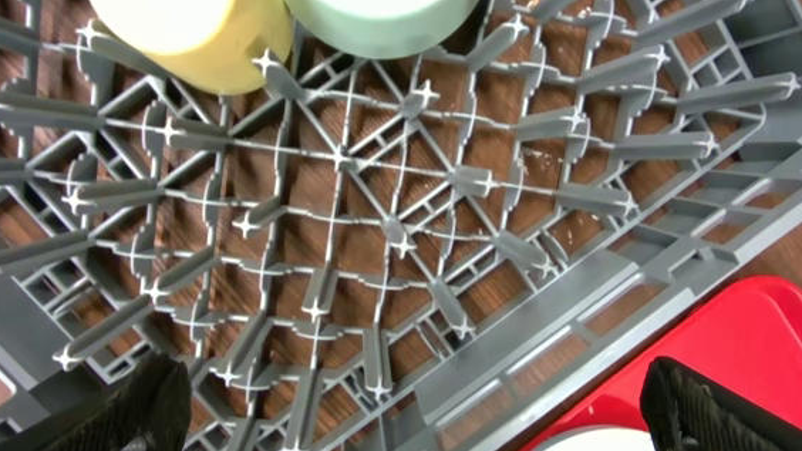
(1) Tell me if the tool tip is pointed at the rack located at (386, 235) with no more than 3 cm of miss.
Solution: Nope.
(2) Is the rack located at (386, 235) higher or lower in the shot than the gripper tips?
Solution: Higher.
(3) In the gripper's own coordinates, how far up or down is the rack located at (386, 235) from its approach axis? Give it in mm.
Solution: Down: 58 mm.
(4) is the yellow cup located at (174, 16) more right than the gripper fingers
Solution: Nope.
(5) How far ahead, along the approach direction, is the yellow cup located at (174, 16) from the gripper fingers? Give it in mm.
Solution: About 123 mm.
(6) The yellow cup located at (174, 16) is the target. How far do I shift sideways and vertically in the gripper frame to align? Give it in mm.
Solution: Left: 93 mm; up: 66 mm.
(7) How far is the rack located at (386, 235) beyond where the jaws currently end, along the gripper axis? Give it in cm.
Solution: About 17.6 cm.
